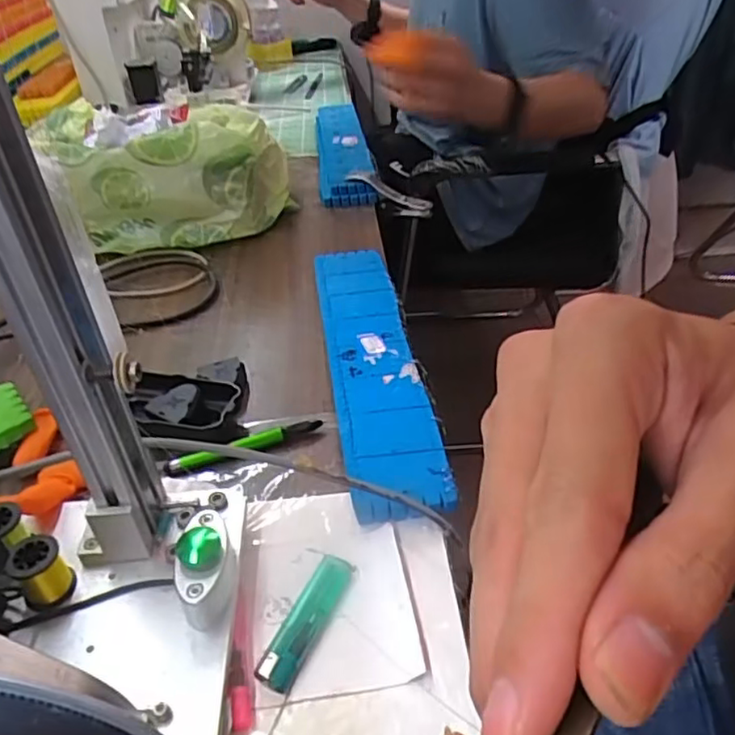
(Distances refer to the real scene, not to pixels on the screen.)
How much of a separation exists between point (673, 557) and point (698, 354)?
0.154 ft

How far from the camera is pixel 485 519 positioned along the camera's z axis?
13.6 centimetres

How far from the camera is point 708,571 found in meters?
0.111

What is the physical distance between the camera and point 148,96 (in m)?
1.020

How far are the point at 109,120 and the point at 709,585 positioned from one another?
742 mm

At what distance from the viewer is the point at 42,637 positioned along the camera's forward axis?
330 millimetres

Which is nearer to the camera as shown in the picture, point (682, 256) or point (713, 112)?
point (713, 112)

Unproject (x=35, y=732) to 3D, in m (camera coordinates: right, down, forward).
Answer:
(-0.069, 0.076, 0.132)

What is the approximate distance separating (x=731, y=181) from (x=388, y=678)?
1.694m

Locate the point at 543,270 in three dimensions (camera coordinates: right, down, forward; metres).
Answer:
(0.320, -0.176, 1.151)

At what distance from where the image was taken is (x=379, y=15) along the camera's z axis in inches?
46.43

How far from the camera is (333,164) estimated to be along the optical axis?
2.793ft

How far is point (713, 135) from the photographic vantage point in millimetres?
1476

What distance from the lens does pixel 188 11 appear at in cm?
104.2

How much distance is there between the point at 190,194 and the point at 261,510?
429mm

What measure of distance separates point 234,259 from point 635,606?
63.8 centimetres

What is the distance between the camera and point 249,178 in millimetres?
714

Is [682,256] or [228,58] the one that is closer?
[228,58]

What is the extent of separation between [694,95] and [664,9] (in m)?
0.579

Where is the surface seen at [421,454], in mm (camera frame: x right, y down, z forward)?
(37, 60, 438)

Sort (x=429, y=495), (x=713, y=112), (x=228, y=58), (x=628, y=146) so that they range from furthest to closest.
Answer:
(x=713, y=112) > (x=228, y=58) > (x=628, y=146) > (x=429, y=495)

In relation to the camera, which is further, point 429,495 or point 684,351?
point 429,495

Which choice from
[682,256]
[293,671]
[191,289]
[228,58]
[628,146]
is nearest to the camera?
[293,671]
